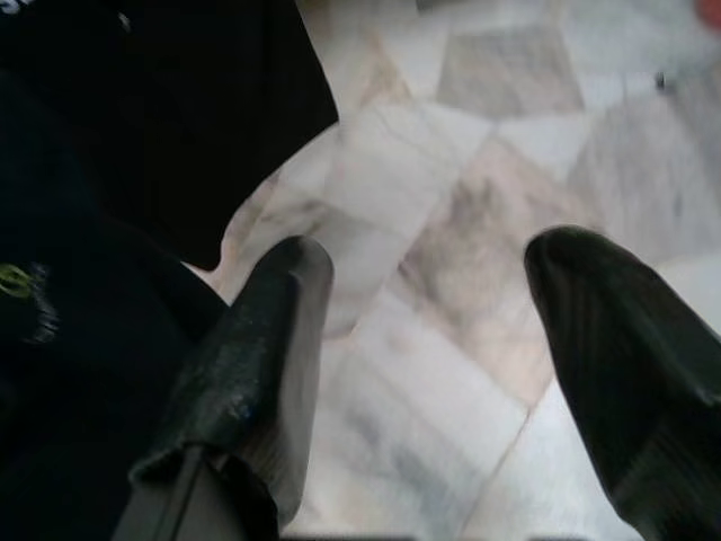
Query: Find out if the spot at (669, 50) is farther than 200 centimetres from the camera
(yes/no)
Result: No.
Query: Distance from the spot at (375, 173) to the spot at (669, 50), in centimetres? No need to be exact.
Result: Best guess: 59 centimetres.
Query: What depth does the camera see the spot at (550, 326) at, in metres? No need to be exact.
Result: Maybe 0.09 metres.
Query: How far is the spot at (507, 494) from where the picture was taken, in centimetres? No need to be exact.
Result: The camera is 61 centimetres from the spot at (507, 494).
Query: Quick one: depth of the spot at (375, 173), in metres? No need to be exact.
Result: Around 0.90 metres.
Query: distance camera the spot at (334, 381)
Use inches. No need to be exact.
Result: 29 inches from the camera.
